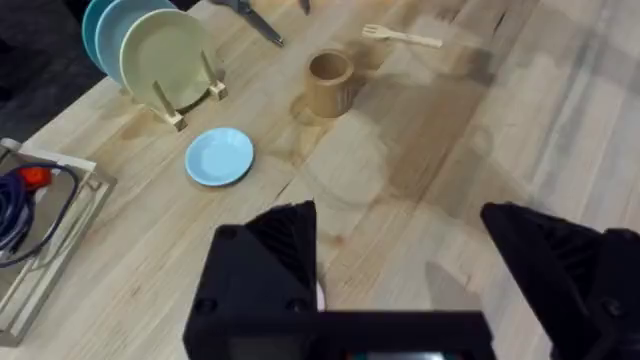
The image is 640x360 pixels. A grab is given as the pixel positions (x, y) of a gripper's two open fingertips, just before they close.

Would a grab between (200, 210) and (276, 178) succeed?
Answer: No

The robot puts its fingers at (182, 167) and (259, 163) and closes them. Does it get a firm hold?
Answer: Yes

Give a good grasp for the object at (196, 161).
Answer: [[185, 176], [256, 143]]

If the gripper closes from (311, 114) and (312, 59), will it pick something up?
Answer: Yes

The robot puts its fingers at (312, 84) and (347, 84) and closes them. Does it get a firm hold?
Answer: No

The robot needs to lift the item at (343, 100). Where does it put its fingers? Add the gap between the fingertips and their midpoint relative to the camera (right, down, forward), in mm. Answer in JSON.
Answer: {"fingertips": [[297, 86], [361, 84]], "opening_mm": 78, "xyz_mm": [15, -119, 444]}

